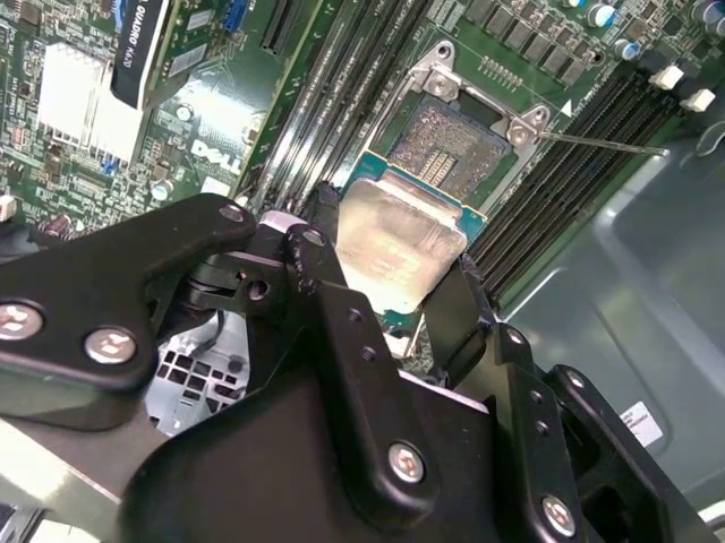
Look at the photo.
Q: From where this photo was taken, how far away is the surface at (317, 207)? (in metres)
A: 0.133 metres
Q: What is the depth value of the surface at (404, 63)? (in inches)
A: 7.9 inches
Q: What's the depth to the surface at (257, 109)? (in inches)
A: 8.4 inches
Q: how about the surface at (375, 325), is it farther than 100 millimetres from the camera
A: No
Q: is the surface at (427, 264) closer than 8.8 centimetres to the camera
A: No
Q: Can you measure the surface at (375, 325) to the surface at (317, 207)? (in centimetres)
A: 5.6 centimetres
